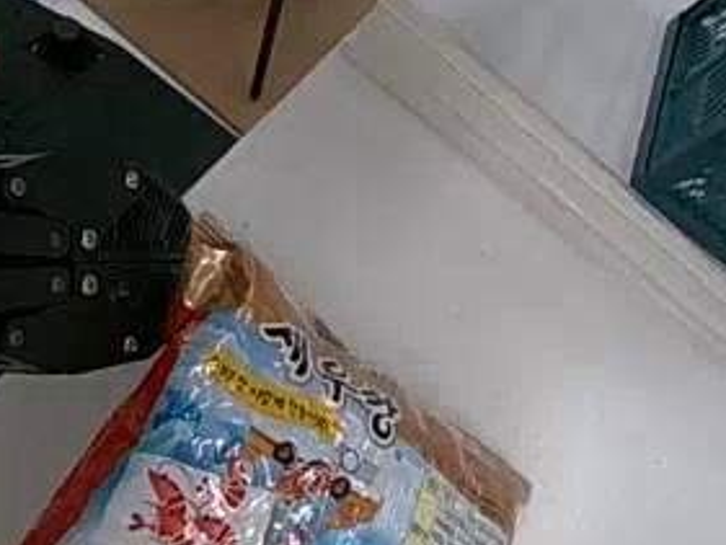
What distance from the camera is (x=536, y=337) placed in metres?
0.28

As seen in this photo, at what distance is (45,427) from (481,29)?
0.31 meters

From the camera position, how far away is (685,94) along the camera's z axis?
1.183ft

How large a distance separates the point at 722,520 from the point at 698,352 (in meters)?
0.09

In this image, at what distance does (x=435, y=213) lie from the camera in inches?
11.00

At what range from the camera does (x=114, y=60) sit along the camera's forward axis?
920mm

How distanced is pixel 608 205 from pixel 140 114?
0.82 metres

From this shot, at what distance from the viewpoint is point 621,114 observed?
37.6 centimetres

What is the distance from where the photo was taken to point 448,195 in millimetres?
287

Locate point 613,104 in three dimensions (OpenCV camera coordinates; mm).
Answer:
(171, -115, 376)

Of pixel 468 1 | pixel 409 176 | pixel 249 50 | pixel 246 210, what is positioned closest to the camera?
pixel 246 210

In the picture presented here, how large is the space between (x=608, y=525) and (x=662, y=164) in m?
0.20

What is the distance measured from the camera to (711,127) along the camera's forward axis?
30.3 centimetres

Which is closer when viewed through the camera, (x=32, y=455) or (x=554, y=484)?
(x=32, y=455)

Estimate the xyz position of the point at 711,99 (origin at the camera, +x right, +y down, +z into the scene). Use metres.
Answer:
(0.212, -0.106, 0.332)

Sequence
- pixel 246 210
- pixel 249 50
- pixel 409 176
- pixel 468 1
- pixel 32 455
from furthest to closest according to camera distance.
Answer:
pixel 249 50 > pixel 468 1 > pixel 409 176 > pixel 246 210 > pixel 32 455

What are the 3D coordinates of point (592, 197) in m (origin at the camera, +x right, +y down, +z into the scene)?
(0.118, -0.039, 0.285)

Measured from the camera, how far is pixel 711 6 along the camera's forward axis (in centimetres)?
40.7

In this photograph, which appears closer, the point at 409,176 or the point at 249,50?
the point at 409,176

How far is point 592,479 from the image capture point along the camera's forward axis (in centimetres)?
26.5

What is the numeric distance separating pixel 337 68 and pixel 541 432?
206 millimetres

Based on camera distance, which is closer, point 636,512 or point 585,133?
point 636,512

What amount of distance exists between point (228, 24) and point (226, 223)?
0.93 meters
